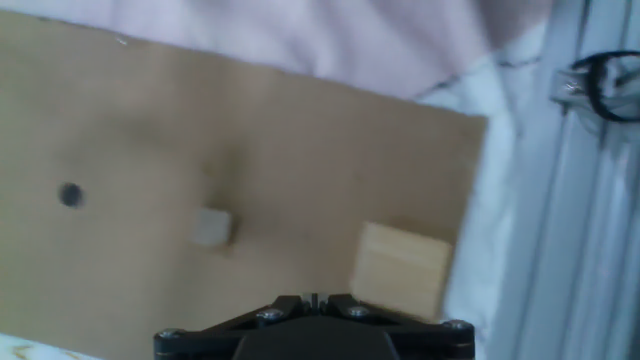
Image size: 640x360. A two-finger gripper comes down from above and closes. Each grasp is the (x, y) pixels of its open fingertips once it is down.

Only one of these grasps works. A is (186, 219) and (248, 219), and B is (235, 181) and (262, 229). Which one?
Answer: A

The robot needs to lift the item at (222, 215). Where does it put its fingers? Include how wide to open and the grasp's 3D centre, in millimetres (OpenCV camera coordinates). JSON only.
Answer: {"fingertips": [[187, 222], [245, 232]], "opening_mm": 52, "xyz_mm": [-94, 46, 400]}

